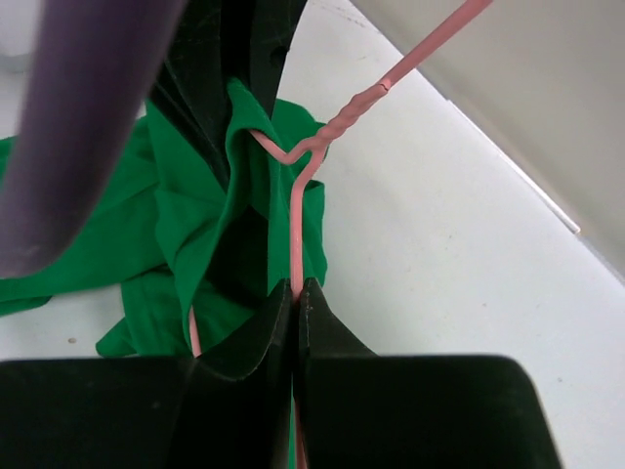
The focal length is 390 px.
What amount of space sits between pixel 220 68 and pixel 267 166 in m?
0.050

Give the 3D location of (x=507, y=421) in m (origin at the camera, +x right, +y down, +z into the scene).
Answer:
(0.015, 0.015, 0.030)

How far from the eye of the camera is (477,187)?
0.441 metres

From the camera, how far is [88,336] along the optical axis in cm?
28.8

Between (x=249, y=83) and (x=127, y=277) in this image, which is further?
(x=127, y=277)

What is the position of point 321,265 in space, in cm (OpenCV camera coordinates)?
(0.6, 2.4, 33.0)

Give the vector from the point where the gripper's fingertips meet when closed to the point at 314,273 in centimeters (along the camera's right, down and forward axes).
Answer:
(0.6, 1.0, 17.1)

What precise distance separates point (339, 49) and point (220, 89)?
0.450 m

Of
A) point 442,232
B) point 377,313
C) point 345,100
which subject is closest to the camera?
point 377,313

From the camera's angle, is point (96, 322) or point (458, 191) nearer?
point (96, 322)

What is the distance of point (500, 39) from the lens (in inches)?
18.35

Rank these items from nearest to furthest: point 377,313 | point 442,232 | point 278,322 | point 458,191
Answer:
point 278,322 → point 377,313 → point 442,232 → point 458,191

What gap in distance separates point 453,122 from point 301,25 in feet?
0.851

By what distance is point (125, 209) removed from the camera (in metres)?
0.302

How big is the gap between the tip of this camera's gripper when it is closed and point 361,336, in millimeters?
193

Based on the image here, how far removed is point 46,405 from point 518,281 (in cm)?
41.7

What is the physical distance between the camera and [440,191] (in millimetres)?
427

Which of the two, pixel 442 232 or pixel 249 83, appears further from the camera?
pixel 442 232

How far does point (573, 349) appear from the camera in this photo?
1.157 feet

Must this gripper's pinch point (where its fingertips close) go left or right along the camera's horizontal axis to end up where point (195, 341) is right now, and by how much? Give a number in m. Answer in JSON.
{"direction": "left", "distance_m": 0.074}

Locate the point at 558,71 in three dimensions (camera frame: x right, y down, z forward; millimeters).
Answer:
(270, -183, 423)

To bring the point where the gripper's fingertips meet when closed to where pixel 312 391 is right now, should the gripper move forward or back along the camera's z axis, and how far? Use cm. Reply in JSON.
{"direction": "back", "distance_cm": 11.7}

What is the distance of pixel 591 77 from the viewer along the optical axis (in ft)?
1.305

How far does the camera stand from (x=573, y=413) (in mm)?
321

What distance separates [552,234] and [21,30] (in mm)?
639

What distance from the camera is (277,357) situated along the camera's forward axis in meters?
0.080

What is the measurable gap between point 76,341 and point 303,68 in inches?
15.81
